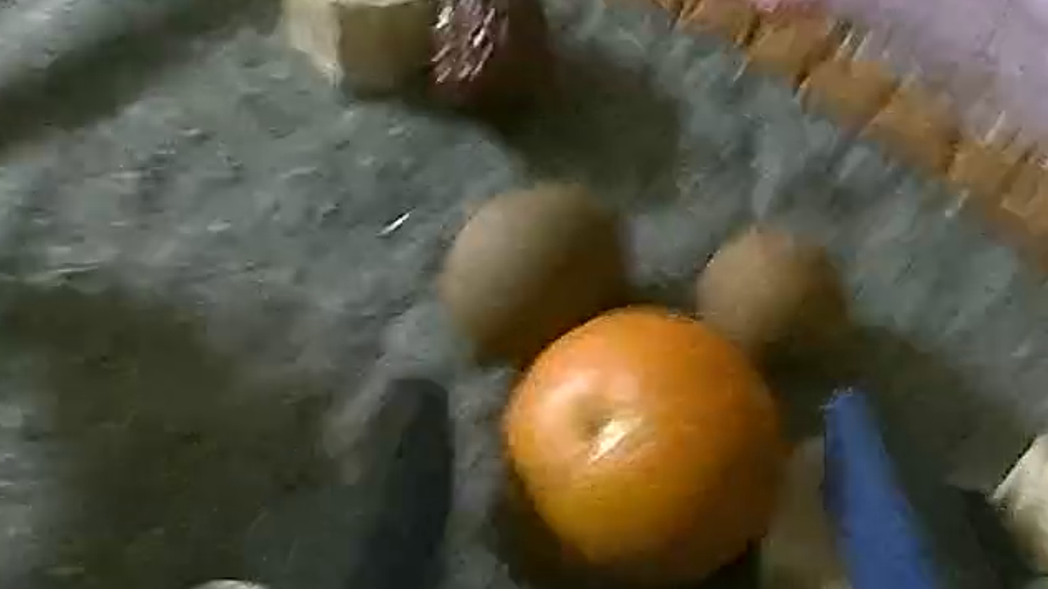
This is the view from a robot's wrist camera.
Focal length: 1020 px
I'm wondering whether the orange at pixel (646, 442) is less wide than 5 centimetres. yes
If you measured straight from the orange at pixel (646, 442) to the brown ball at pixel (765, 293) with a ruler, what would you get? 3.0 centimetres
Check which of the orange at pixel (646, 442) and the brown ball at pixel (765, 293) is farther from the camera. the brown ball
